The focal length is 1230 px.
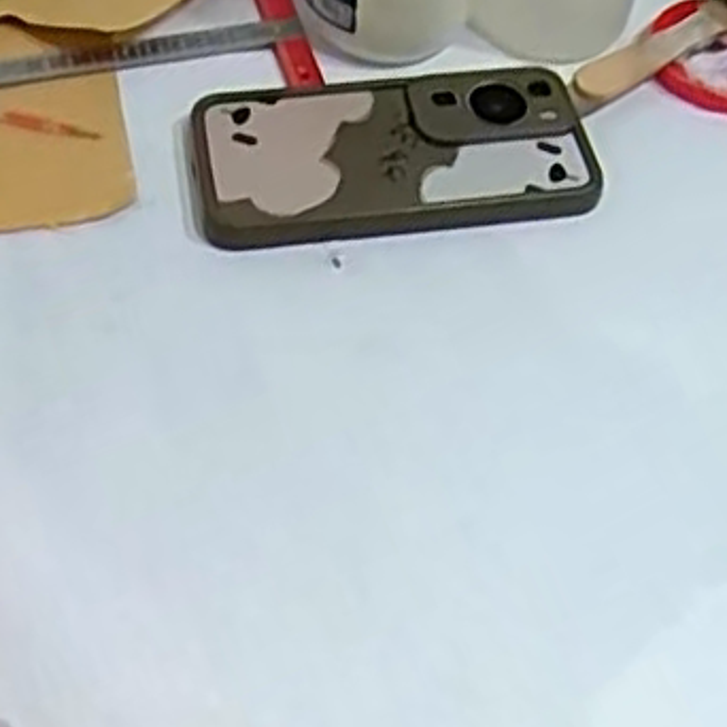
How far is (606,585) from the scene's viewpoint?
1.355ft

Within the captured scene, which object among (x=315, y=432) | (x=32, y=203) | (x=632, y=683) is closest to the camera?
(x=632, y=683)

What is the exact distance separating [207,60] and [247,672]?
0.277m

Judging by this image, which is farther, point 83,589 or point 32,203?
point 32,203

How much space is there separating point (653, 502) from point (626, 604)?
1.60 inches

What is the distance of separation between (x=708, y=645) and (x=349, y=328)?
165mm

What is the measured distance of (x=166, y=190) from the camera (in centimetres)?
49.0

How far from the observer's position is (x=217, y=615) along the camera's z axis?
0.400 meters

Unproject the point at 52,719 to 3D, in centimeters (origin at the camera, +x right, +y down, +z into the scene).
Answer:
(-9.2, 10.5, 37.5)

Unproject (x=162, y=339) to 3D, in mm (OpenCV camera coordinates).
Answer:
(-74, -9, 455)

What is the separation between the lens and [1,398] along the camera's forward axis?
43.9 cm

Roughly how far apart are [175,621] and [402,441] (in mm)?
100

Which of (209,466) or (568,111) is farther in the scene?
(568,111)

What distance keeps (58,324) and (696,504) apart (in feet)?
0.782

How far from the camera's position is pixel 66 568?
407mm

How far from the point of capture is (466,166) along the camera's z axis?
0.501 m

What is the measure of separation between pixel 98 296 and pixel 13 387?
0.158 feet

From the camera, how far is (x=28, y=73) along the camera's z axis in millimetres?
528

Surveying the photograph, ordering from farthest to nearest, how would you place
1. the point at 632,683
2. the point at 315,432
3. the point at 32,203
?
1. the point at 32,203
2. the point at 315,432
3. the point at 632,683

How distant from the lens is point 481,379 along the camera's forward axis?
0.453m

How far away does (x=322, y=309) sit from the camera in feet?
1.526

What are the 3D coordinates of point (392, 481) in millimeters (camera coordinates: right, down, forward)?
(10, 40, 430)
